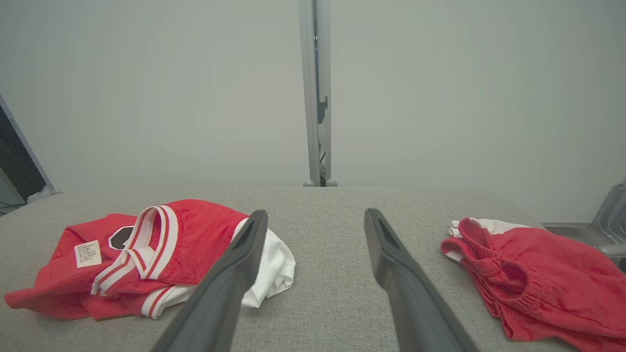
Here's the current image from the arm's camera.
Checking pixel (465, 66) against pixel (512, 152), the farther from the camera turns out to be pixel (512, 152).
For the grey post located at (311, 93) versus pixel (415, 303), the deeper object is the grey post located at (311, 93).
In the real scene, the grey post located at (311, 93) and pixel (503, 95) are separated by 20.7 in, point to point.
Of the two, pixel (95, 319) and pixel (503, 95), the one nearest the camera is pixel (95, 319).
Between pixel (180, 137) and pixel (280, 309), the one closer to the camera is pixel (280, 309).
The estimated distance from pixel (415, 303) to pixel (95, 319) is 12.7 in.
